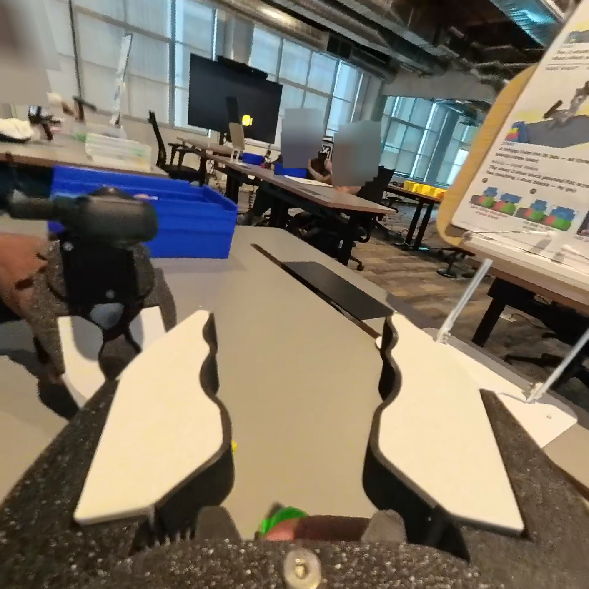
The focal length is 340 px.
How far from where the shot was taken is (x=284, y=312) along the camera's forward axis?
0.510m

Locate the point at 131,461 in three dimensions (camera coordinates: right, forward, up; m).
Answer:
(-0.033, 0.064, -0.034)

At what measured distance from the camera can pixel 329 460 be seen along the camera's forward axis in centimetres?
26.6

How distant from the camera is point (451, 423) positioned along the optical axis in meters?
0.073

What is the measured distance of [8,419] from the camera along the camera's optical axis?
0.248m

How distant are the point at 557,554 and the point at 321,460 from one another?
23.9 centimetres

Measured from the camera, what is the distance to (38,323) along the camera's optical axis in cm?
23.5

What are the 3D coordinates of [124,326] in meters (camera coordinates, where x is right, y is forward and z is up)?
(-0.148, 0.296, -0.032)

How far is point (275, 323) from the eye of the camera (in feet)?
1.545

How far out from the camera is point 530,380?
456mm

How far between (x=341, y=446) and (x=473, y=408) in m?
0.234

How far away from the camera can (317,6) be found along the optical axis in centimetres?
537.9

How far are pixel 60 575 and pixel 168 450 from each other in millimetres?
24

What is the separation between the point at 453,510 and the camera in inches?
2.17

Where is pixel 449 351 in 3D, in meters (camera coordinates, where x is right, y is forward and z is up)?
(0.227, 0.475, -0.088)
